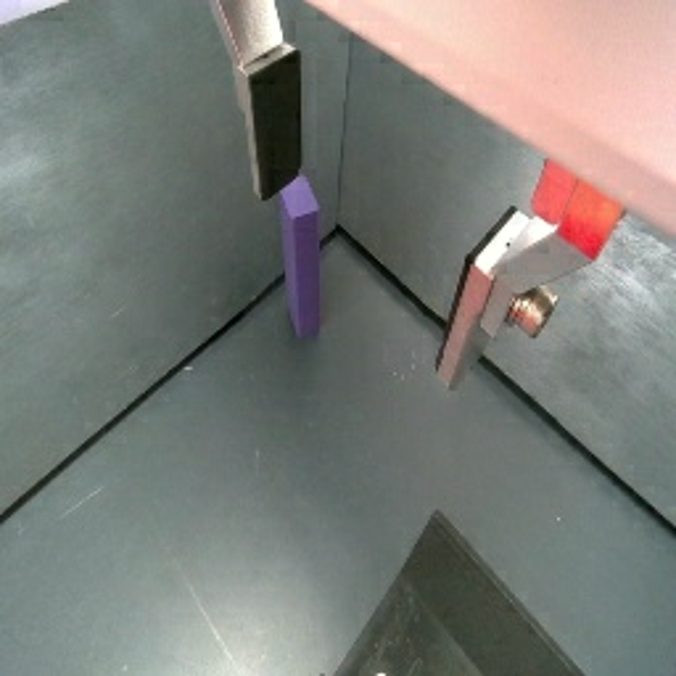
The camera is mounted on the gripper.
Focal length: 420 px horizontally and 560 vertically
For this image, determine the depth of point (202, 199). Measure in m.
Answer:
That's 0.34 m.
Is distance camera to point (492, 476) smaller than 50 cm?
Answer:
yes
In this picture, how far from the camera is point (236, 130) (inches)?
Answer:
The depth is 14 in.
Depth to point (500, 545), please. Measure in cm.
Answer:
It's roughly 28 cm from the lens.
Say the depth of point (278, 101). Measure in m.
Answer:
About 0.13 m from the camera.
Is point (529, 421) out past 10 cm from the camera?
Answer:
yes
